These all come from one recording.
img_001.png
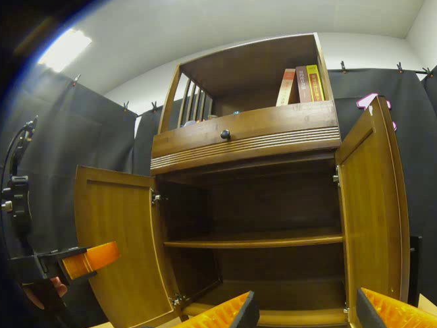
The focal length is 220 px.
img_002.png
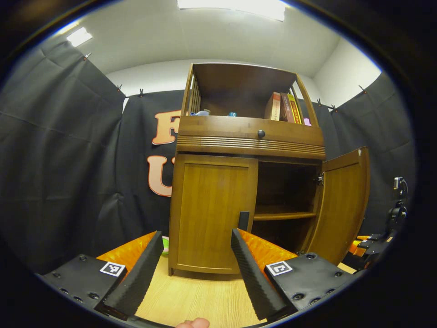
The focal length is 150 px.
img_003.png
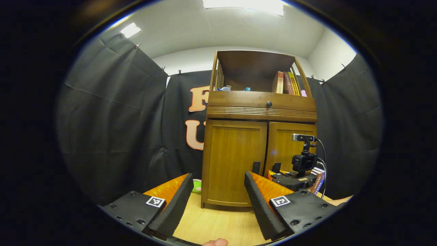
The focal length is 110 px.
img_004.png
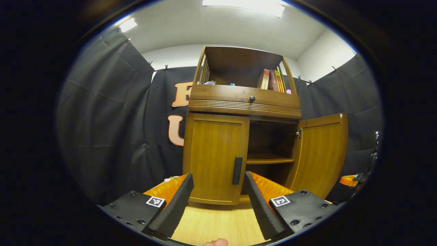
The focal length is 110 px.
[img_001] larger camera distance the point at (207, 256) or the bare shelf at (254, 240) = point at (207, 256)
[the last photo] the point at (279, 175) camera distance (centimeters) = 57.5
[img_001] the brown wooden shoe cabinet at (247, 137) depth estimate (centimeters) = 55.9
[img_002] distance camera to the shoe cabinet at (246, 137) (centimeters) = 49.9
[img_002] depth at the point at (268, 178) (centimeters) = 84.8
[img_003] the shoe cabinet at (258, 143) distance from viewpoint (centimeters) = 46.3
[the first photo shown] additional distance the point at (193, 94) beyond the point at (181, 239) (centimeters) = 30.7
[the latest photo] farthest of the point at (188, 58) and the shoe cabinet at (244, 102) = point at (188, 58)
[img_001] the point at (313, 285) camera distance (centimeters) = 65.1
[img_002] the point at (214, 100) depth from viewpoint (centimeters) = 90.9
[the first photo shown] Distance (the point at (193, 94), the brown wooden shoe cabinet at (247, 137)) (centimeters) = 57.8
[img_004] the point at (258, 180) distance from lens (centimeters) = 12.2
